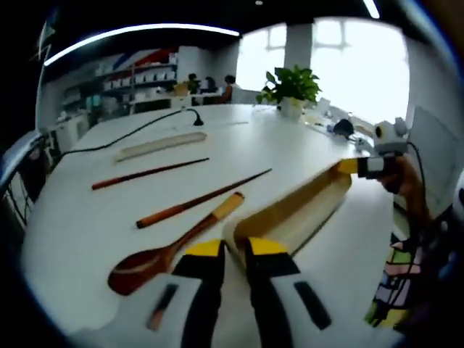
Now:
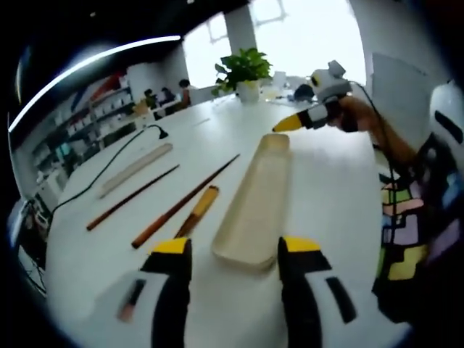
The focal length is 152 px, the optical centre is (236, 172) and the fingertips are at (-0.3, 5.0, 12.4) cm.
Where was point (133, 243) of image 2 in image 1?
[138, 222]
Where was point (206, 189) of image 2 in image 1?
[232, 194]
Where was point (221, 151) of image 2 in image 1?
[253, 159]
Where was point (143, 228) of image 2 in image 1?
[153, 211]
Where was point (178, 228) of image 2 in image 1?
[194, 224]
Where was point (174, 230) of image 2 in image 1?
[188, 225]
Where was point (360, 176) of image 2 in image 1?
[374, 229]
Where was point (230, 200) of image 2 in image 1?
[255, 213]
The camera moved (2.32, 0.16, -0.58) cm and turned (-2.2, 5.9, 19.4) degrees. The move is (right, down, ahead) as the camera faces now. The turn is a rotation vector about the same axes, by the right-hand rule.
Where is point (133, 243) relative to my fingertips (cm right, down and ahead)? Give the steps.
Match in image 1: (138, 222)
Lens distortion: too large to triangulate
Depth by eye ≈ 13.2 cm
Right of the camera ≈ -12.0 cm
Down from the camera ≈ 8.2 cm
From the fingertips = (right, down, depth) − fingertips = (-12.0, 8.2, 13.2) − (-0.3, 5.0, 12.4) = (-11.7, 3.2, 0.8) cm
Between the fingers? no
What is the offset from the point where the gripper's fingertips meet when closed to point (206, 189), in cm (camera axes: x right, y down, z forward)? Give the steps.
Match in image 1: (232, 194)
Lens distortion: small
Without the rotation = (232, 194) rotated by (2.2, -5.9, -19.4) degrees = (223, 191)
Parallax in x = 223 − 206 = 17 px
Pixels from centre = 223 − 236 = -13 px
Depth = (focal length × move right − pixels from centre × move ahead) / parallax = (152 × 2.32 − (-13) × (-0.58)) / 17 = (352.64 − 7.54) / 17 = 345.1 / 17 = 20.3 cm
Right of the camera = (x − centre x) × depth / focal length = (206 − 236) × 20.3 / 152 = -4.0 cm
Down from the camera = (y − centre y) × depth / focal length = (189 − 172) × 20.3 / 152 = 2.3 cm
From the fingertips = (right, down, depth) − fingertips = (-4.0, 2.3, 20.3) − (-0.3, 5.0, 12.4) = (-3.7, -2.7, 7.9) cm
Between the fingers? no
